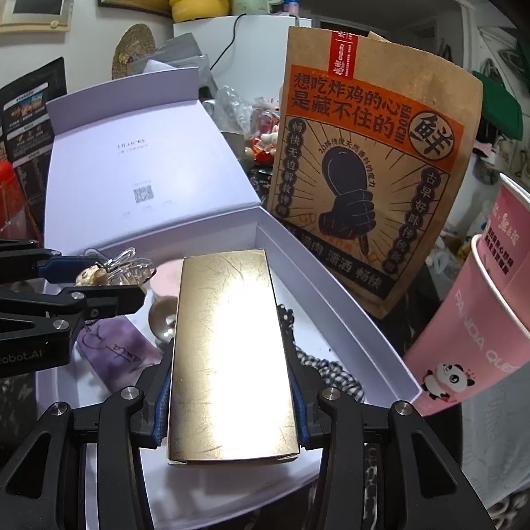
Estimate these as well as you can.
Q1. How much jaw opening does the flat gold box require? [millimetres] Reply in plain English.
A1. For the flat gold box, the width is 44 millimetres.

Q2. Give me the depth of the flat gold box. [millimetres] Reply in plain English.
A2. In camera coordinates, the flat gold box has a depth of 93 millimetres.

